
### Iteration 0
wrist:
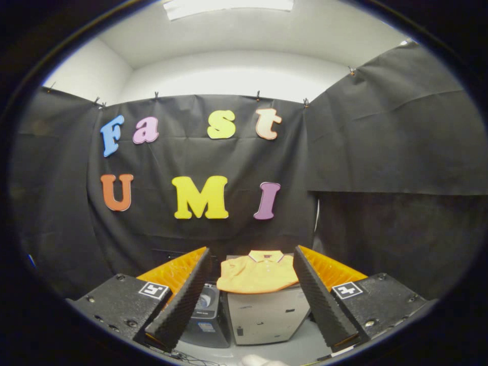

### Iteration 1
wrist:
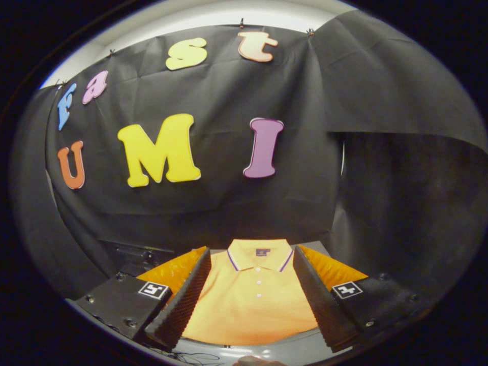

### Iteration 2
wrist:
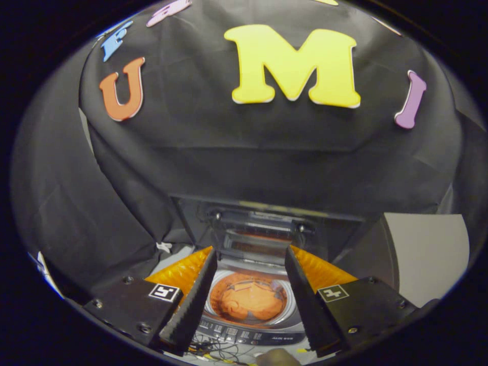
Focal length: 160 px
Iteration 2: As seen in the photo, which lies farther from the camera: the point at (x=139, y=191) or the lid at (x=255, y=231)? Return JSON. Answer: {"answer": "point at (x=139, y=191)"}
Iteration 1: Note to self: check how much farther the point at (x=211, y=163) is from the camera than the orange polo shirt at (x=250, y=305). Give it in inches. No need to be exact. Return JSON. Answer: {"answer_in": 18}
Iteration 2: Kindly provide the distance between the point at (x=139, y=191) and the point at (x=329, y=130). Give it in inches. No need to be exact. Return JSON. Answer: {"answer_in": 38}
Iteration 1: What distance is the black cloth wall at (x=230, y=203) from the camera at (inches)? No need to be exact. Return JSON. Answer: {"answer_in": 29}
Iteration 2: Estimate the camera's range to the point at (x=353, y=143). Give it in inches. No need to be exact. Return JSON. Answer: {"answer_in": 17}
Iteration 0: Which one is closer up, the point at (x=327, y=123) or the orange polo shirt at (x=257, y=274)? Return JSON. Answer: {"answer": "orange polo shirt at (x=257, y=274)"}
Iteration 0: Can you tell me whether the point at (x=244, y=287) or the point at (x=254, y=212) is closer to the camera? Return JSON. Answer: {"answer": "point at (x=244, y=287)"}
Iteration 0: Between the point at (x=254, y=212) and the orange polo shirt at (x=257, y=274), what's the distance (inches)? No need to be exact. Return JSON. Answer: {"answer_in": 23}
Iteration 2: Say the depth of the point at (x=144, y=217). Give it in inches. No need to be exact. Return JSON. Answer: {"answer_in": 36}
